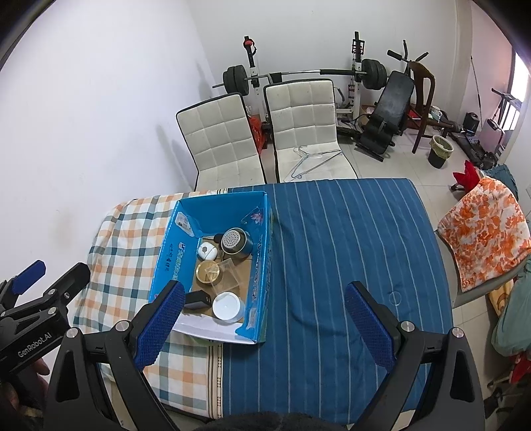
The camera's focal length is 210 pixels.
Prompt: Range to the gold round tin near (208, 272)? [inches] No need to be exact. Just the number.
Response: 19

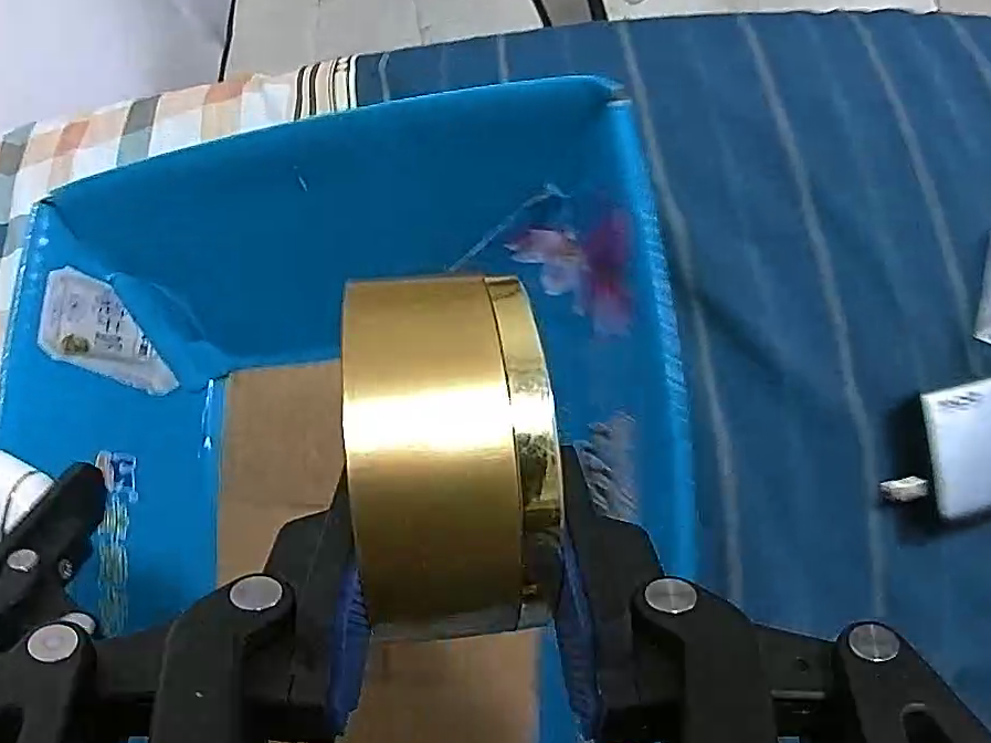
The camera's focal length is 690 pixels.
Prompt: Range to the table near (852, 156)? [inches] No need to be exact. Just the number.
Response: 11

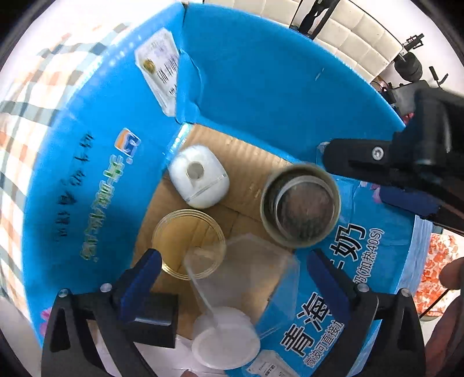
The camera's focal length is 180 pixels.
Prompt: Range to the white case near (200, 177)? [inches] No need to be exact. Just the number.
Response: 6

